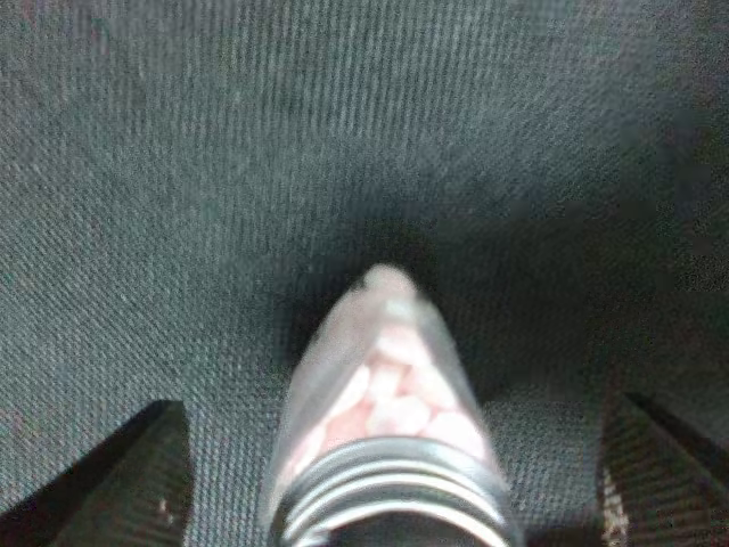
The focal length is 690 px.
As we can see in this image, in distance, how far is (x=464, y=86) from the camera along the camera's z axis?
13.9 cm

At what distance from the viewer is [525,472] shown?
0.533ft

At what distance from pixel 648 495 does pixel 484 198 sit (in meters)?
0.066

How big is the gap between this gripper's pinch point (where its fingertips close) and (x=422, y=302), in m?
0.030

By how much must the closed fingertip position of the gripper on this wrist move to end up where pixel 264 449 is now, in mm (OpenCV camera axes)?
(-28, 9, 35)

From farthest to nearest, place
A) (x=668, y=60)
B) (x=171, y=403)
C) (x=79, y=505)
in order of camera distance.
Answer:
1. (x=668, y=60)
2. (x=171, y=403)
3. (x=79, y=505)

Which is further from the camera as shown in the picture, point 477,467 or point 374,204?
point 374,204

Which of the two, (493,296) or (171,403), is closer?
(171,403)

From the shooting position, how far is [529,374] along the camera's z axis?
0.156m

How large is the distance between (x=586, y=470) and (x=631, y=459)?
0.057 m

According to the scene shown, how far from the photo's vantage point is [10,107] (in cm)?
13.8

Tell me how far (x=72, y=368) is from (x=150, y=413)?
0.050 meters

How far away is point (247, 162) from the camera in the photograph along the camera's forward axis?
0.142 m

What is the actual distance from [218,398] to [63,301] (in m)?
0.039

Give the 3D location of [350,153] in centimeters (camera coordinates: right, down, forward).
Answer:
(-0.4, -2.6, 14.2)

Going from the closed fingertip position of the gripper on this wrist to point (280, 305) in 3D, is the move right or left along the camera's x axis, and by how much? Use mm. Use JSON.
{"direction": "left", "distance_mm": 23}

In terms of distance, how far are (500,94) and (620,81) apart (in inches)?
0.94

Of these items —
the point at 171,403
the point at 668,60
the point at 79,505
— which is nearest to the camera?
the point at 79,505

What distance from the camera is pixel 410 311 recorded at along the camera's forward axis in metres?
0.130

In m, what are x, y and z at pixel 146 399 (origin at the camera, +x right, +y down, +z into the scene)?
(-0.050, 0.027, 0.155)

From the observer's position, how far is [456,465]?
0.318 feet

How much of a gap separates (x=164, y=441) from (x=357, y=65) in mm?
79

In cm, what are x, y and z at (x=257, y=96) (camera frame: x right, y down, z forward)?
(-2.2, -3.6, 13.8)

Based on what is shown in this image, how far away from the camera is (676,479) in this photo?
0.096 m

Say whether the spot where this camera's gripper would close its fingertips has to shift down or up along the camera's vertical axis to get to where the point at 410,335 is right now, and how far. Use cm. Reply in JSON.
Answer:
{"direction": "up", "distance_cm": 2.0}

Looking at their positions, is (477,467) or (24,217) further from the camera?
(24,217)

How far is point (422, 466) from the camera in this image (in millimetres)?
95
